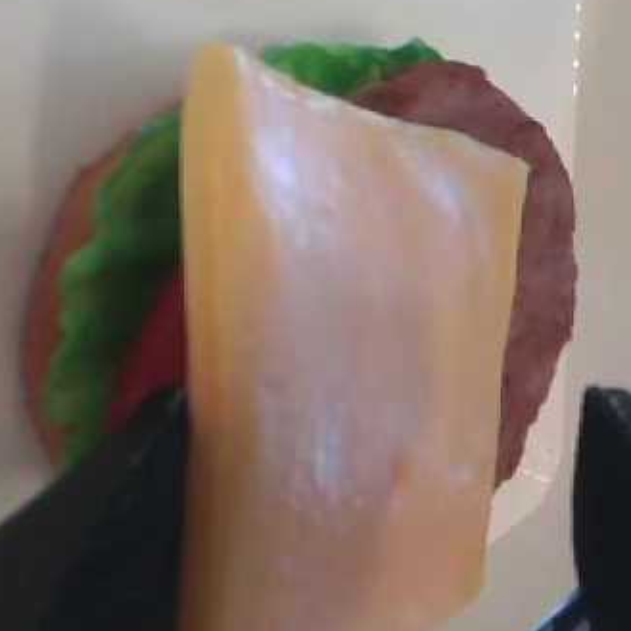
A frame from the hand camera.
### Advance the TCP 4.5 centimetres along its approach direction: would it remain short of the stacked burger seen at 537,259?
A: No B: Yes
B

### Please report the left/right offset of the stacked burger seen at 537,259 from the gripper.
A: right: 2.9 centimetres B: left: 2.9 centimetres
A

